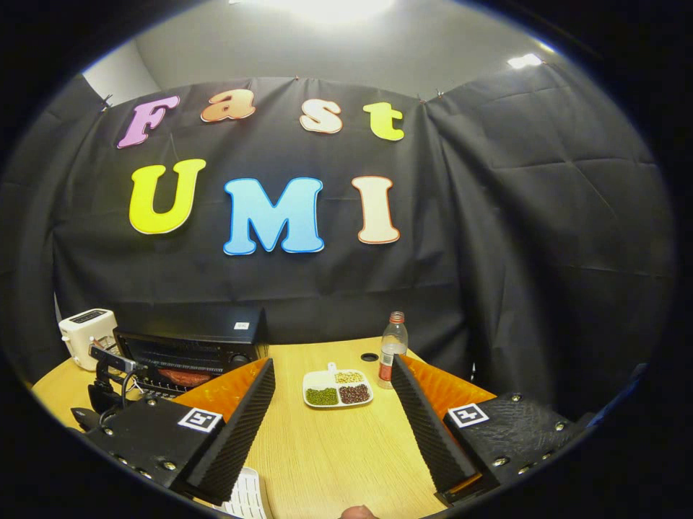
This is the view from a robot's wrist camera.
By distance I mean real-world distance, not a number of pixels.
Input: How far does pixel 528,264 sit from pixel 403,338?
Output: 20.7 inches
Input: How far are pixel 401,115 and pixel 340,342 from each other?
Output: 42.9 inches
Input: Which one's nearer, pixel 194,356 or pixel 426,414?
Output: Pixel 426,414
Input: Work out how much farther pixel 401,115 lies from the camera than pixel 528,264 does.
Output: 9.7 inches
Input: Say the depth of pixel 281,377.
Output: 19.5 inches
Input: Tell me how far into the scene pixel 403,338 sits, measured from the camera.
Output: 18.0 inches
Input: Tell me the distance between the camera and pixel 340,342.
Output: 28.1 inches
